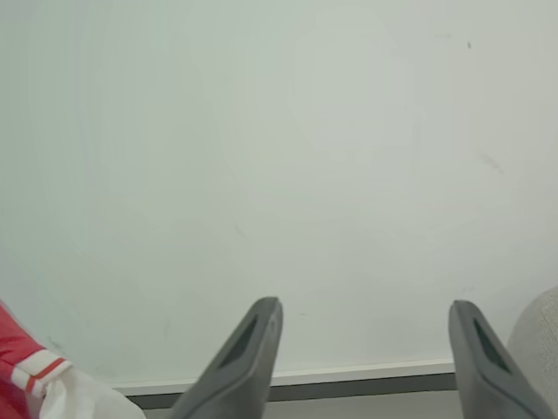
For this image, determine the depth of the spot at 521,89. Answer in mm. Reply in plain English. The scene depth at the spot at 521,89 is 588 mm.
How far off is the spot at 97,11 from whoever took this picture in mm? Reply in plain English. The spot at 97,11 lies at roughly 740 mm from the camera.
How far back from the lens is the spot at 426,320 in mm? Reply in plain English. In this image, the depth of the spot at 426,320 is roughly 727 mm.
What's the distance between the spot at 319,338 and the spot at 521,89 in mm? Reply in plain English. Straight-line distance, the spot at 319,338 to the spot at 521,89: 544 mm.
Estimate depth: the spot at 125,369. Answer in mm. Reply in plain English. The distance from the camera to the spot at 125,369 comes out to 953 mm.
distance from the spot at 97,11 to the spot at 90,134 in mm? Reply in plain English. Taking depth into account, the spot at 97,11 and the spot at 90,134 are 184 mm apart.
